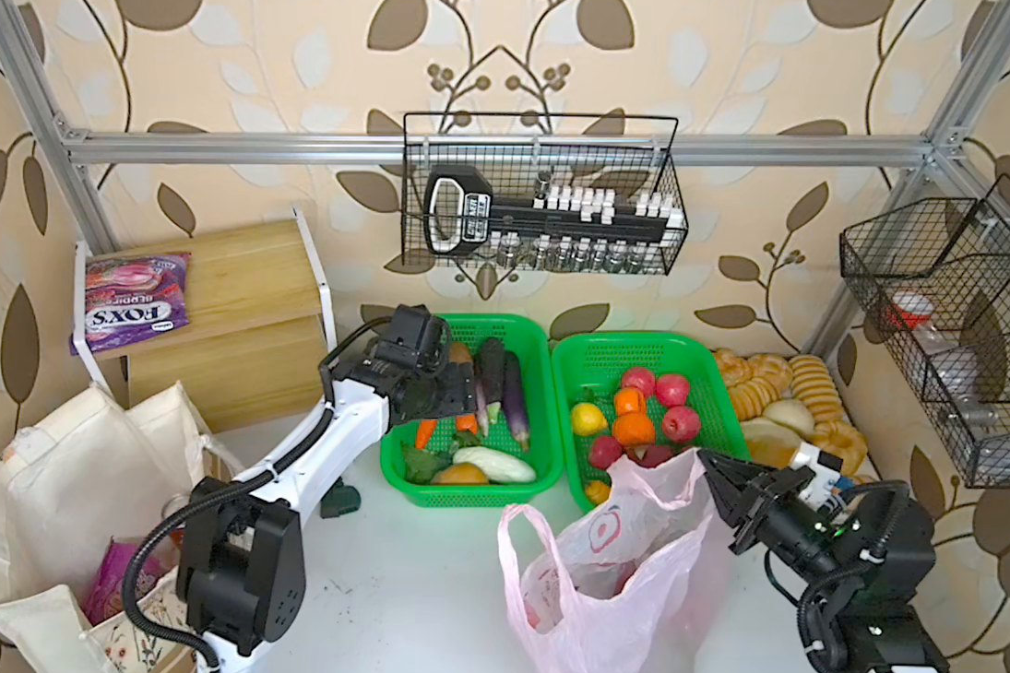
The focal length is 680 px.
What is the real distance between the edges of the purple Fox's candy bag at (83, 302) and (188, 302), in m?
0.121
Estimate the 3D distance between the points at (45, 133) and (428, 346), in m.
0.608
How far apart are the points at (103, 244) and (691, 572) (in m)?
0.952
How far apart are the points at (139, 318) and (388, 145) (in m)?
0.400
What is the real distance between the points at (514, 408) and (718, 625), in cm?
44.7
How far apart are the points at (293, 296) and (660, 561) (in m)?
0.531
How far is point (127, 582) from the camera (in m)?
0.483
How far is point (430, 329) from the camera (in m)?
0.764
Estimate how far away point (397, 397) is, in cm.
70.1
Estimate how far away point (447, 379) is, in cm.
86.3
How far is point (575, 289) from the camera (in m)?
1.134
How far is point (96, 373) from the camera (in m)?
0.799
